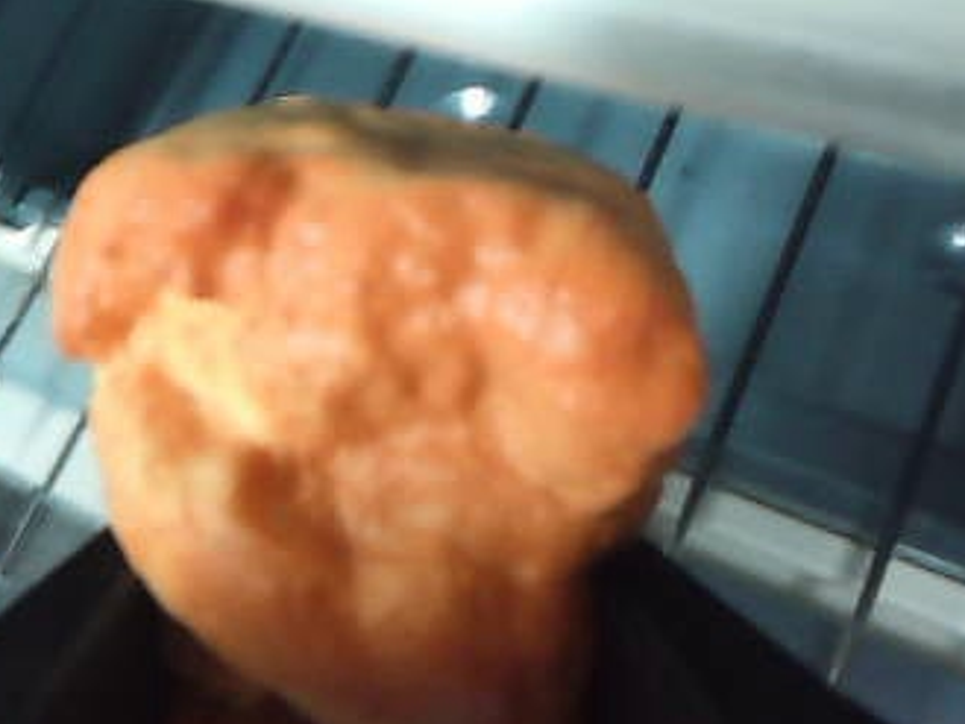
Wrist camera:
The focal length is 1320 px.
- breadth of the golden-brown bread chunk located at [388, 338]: 4.6 cm
